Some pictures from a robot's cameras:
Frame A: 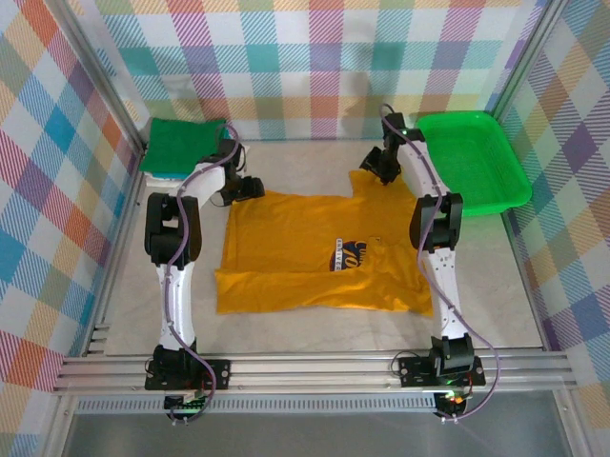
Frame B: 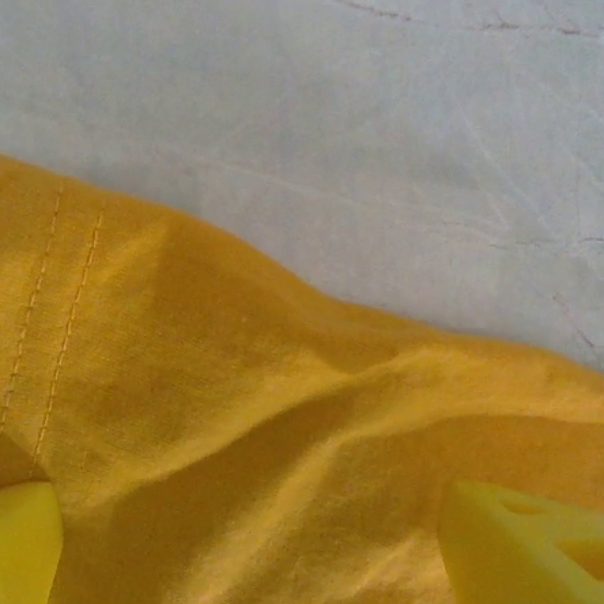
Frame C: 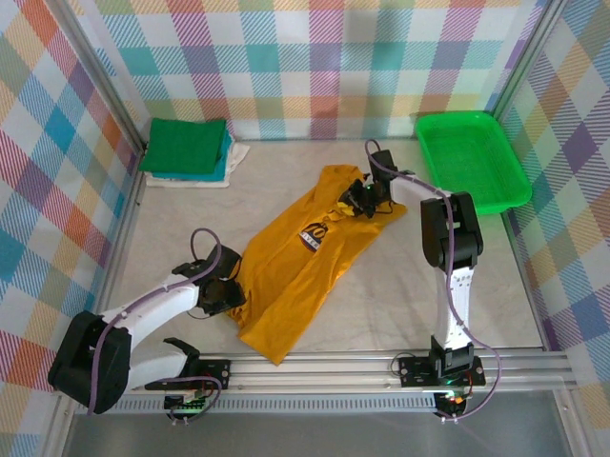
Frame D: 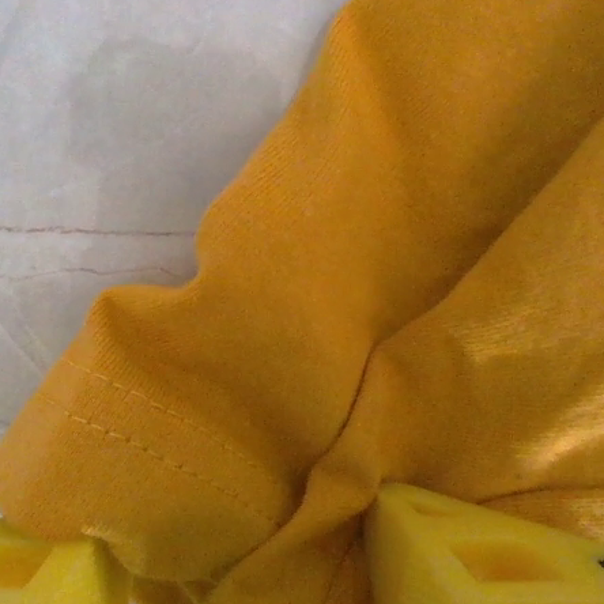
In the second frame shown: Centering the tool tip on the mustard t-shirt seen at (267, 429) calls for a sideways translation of 0.3 centimeters right.
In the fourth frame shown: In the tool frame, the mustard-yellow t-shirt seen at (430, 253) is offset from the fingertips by 2.8 centimeters right, 4.4 centimeters up and 0.9 centimeters forward.
